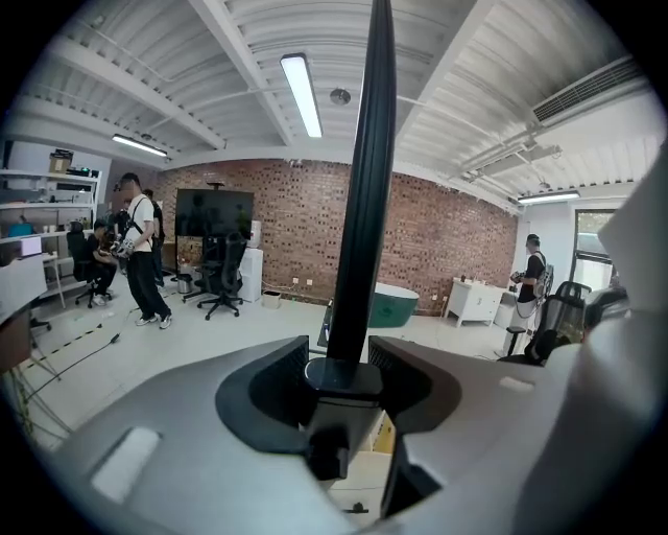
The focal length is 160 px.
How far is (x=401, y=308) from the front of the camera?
2.11 metres

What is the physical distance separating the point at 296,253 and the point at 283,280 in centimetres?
54.5

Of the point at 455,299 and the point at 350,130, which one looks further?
the point at 455,299

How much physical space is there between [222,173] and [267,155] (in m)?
0.98

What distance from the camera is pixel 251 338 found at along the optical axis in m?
1.52

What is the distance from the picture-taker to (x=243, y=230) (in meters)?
2.14

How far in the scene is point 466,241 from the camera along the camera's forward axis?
250.8 centimetres

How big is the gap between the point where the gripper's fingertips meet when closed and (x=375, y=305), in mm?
2090

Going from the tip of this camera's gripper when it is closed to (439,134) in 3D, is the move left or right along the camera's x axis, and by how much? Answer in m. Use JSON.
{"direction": "right", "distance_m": 1.448}

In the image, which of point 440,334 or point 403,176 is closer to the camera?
point 440,334

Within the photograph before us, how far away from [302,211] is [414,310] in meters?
2.70

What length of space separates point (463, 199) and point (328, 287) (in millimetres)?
3026

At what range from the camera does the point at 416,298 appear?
2.16m

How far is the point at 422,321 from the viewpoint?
249.1 centimetres

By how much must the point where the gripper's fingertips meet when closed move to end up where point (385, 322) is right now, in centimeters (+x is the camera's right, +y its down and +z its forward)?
(69.2, 83.8, 205.0)

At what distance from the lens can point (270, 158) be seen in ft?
7.68

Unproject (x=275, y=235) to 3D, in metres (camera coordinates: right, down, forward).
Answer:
(-1.059, -0.436, 2.543)

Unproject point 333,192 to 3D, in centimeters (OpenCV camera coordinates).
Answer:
(-6.8, -110.5, 241.9)

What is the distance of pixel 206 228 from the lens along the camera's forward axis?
190.7 cm

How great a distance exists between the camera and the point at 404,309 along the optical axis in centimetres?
213.7

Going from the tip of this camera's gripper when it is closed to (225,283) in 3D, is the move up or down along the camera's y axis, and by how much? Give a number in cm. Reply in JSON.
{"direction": "down", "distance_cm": 22.0}

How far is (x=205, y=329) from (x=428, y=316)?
354.8cm

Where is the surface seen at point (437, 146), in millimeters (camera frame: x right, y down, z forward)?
(1598, -1830, 1932)

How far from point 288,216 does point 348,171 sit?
1.22 meters

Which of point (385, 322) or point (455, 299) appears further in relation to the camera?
point (455, 299)
